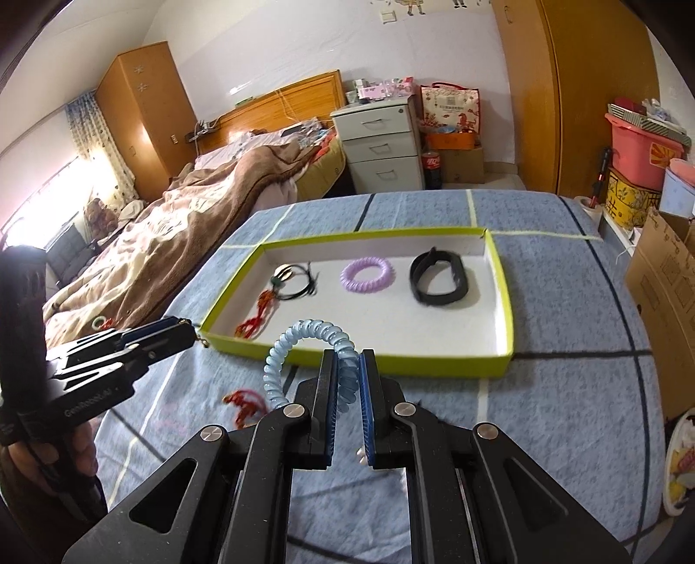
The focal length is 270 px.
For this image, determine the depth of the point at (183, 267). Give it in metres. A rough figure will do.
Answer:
About 0.59 m.
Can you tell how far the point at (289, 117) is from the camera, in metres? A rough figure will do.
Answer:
About 1.54 m.
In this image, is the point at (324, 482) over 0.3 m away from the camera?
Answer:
No.
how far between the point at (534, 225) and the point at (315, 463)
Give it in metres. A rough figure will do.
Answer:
About 0.34 m.
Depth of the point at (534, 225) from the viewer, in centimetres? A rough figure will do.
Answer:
About 27 cm.
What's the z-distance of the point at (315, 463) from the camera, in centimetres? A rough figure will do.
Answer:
About 6 cm.
